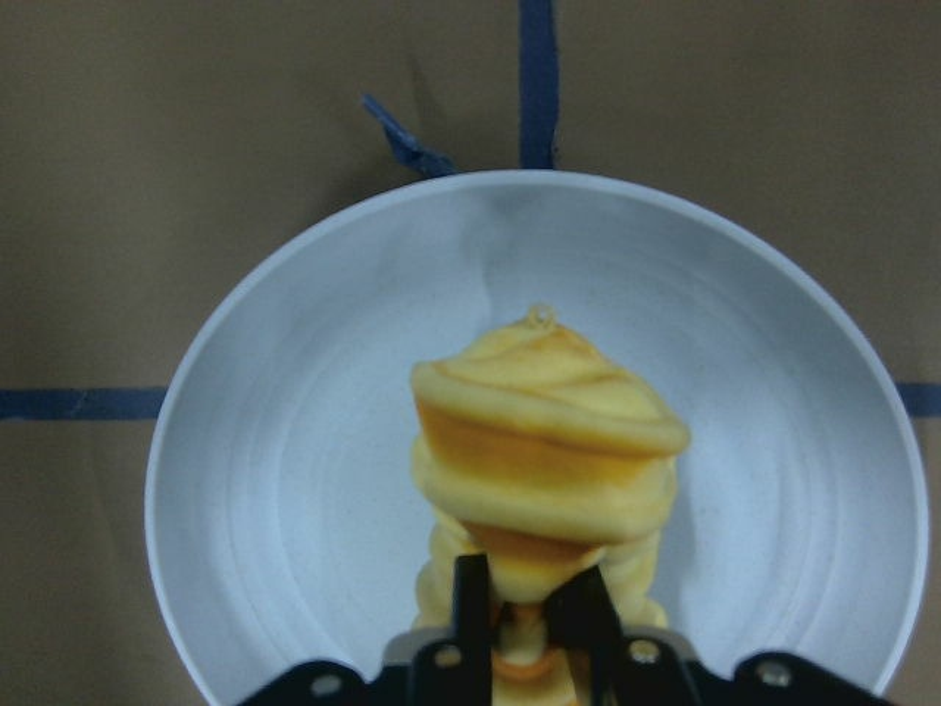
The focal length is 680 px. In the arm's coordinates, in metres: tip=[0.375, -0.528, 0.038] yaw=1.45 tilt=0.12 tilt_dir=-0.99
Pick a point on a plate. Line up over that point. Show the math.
Plate: pixel (288, 521)
Going straight down, the gripper lands at: (523, 599)
Error right in the image: about -0.072 m
Error up in the image: about 0.000 m
Image right, in the arm's axes = (cos(yaw), sin(yaw)) = (cos(1.45), sin(1.45)) = (0.121, 0.993)
Image up, in the arm's axes = (-sin(yaw), cos(yaw)) = (-0.993, 0.121)
Move = error right * image right + error up * image up = -0.072 * (0.121, 0.993) + 0.000 * (-0.993, 0.121) = (-0.009, -0.071) m
Goal = tip + move = (0.375, -0.528) + (-0.009, -0.071) = (0.366, -0.599) m
Length of the move = sqrt((-0.009)^2 + (-0.071)^2) = 0.072 m
Lined up to begin with (within 0.02 m)? 0.072 >= 0.02, so no
